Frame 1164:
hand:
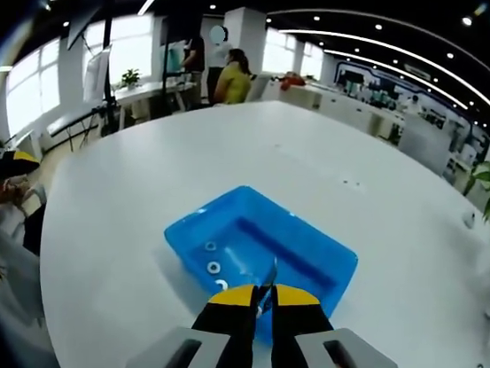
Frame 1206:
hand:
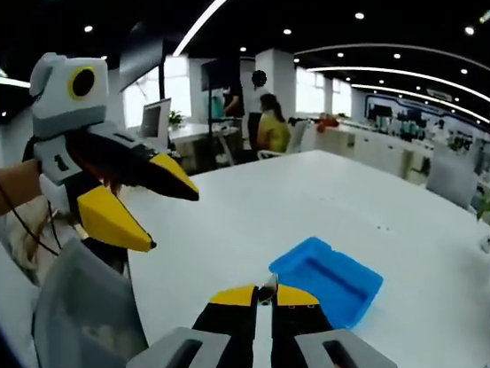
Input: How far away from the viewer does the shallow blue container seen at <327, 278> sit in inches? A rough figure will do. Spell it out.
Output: Twelve inches.
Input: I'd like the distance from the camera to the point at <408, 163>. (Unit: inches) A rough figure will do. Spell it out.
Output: Eighty-one inches.
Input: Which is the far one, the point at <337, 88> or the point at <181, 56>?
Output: The point at <337, 88>.
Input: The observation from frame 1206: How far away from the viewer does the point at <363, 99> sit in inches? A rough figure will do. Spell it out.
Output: One hundred eighty-nine inches.
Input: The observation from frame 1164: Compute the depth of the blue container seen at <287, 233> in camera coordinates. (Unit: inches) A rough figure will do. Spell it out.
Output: Eight inches.
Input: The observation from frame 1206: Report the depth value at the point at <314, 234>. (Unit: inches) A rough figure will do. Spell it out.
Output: Seventeen inches.
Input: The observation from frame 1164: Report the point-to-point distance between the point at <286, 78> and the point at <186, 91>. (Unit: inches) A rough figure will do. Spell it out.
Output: Sixty-three inches.
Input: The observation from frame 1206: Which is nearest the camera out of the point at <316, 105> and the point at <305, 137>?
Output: The point at <305, 137>.
